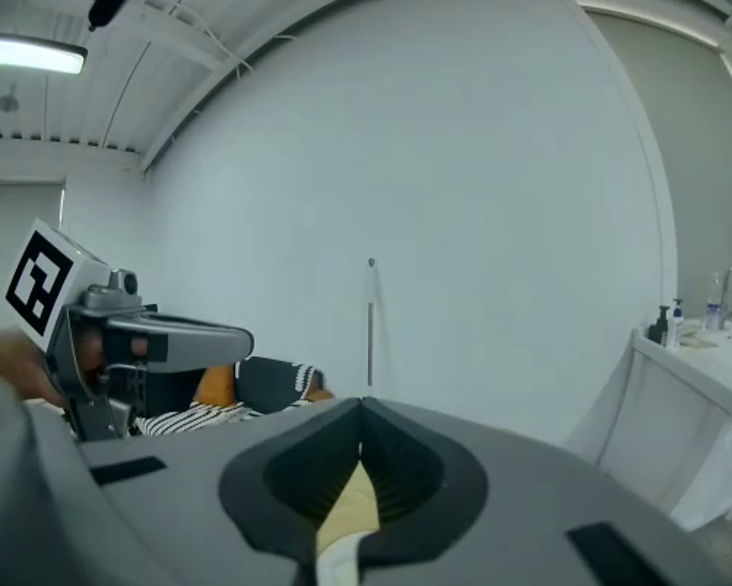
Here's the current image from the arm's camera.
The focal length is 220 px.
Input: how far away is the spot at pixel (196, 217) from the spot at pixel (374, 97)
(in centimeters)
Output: ~142.8cm.
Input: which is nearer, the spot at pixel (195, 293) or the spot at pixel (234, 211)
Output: The spot at pixel (234, 211).
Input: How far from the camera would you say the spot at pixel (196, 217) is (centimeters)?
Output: ~134.9cm.
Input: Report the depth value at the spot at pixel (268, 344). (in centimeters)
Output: ~112.4cm.
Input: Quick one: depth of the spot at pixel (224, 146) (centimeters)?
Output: ~121.7cm.
